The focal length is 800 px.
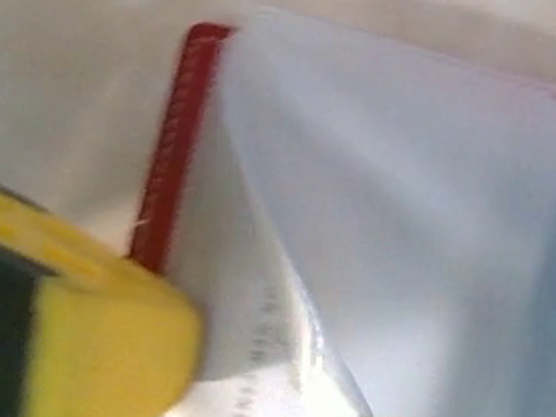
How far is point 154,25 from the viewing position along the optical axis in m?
0.168

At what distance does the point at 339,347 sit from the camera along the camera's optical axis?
0.444ft

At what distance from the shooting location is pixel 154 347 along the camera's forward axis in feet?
0.426

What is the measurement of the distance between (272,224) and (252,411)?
33mm

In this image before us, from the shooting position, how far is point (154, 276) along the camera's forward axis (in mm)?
149

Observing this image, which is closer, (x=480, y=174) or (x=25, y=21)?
(x=480, y=174)

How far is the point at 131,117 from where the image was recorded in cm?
16.7

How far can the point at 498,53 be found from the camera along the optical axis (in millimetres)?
131

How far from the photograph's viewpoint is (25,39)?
185mm

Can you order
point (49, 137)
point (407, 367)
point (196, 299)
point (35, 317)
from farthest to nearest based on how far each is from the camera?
point (49, 137)
point (196, 299)
point (407, 367)
point (35, 317)

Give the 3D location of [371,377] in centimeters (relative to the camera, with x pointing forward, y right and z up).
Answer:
(13.2, 1.6, -2.8)

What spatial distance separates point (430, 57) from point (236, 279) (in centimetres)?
5.3

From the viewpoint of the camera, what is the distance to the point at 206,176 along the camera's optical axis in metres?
0.153

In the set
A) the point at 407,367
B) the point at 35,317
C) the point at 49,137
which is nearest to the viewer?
the point at 35,317

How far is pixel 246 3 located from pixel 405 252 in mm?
61

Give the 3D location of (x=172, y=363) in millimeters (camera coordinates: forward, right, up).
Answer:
(136, -17, -26)

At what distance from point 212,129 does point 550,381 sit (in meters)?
0.077

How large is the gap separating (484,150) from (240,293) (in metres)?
0.050

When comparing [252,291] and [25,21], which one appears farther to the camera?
[25,21]

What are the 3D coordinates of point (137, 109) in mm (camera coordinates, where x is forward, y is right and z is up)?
(166, -28, 20)

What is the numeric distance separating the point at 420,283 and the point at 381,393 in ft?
0.063

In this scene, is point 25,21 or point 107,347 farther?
point 25,21

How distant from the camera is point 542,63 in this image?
0.127 metres
